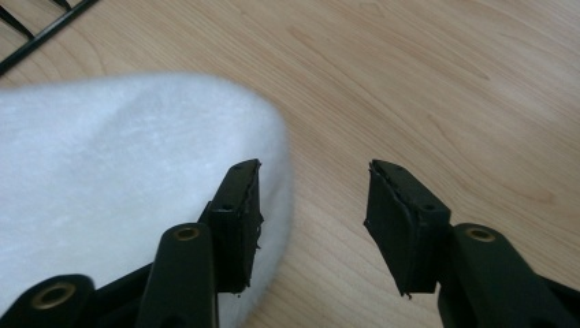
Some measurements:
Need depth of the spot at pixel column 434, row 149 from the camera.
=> 197 mm
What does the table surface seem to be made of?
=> Wood or wood-look laminate
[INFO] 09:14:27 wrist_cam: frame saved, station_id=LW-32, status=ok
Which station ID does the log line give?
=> LW-32
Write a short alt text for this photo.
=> A black two-fingered gripper reaches over a table, with a soft white item on the left.
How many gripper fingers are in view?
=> Two
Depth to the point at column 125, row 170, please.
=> 174 mm
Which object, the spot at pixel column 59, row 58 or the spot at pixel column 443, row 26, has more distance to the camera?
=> the spot at pixel column 443, row 26
